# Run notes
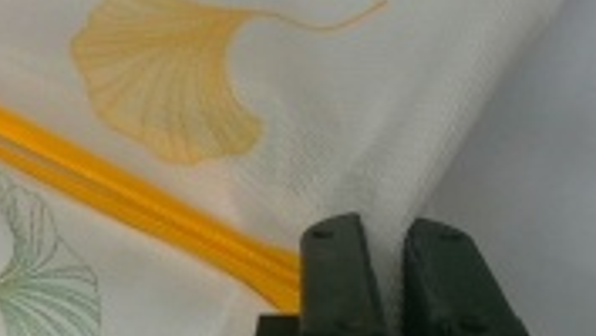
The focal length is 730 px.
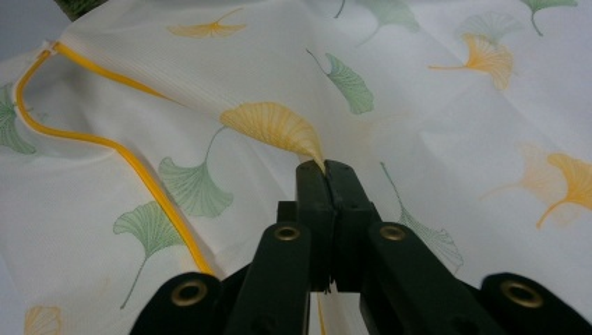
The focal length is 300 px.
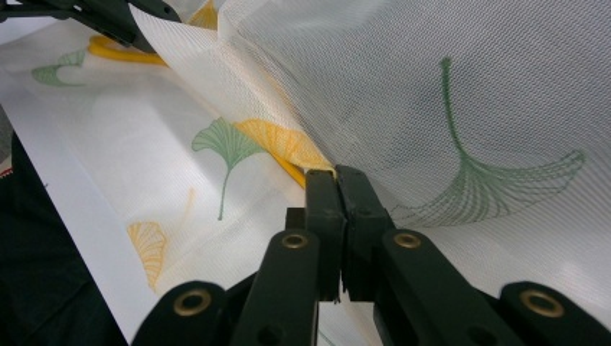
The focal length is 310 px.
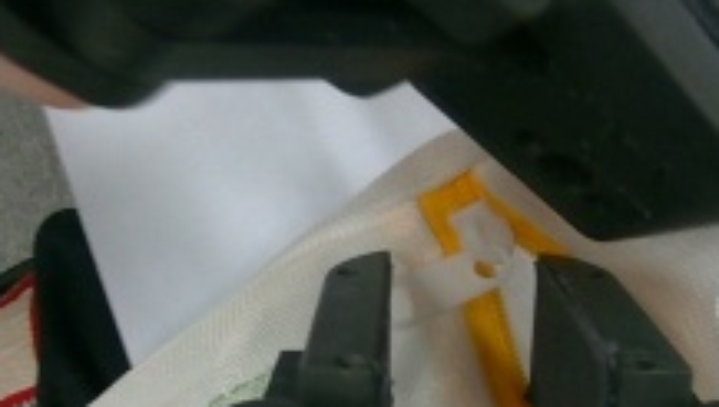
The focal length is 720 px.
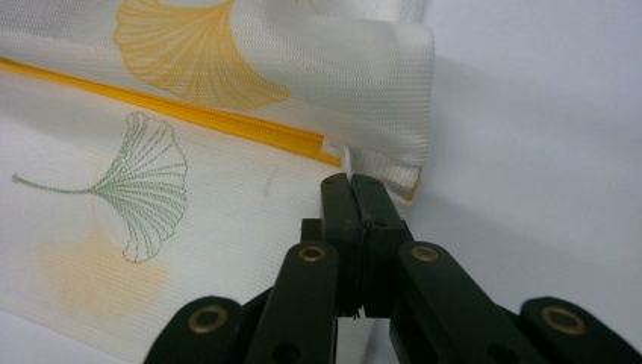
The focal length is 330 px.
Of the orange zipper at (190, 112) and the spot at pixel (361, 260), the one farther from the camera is the orange zipper at (190, 112).
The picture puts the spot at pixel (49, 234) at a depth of 13.8 centimeters.
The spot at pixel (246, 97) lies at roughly 12.4 centimeters from the camera.
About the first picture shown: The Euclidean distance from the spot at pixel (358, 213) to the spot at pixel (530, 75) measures 7.0 centimeters.
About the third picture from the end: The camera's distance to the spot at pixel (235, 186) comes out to 16.8 centimeters.
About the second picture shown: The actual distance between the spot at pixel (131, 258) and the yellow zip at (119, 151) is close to 7.0 centimeters.
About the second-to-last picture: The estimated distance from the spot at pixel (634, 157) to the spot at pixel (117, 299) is 11.7 centimeters.
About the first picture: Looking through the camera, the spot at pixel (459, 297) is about 8.2 centimeters away.
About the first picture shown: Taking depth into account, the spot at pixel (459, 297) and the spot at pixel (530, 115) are 9.2 centimeters apart.
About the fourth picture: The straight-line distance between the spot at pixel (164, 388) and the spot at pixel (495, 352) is 5.7 centimeters.
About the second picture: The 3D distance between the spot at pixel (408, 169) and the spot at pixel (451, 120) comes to 5.1 centimeters.
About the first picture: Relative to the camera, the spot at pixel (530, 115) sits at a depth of 16.3 centimeters.
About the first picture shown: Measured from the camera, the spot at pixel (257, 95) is 14.8 centimeters away.
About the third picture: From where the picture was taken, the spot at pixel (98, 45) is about 21.0 centimeters away.
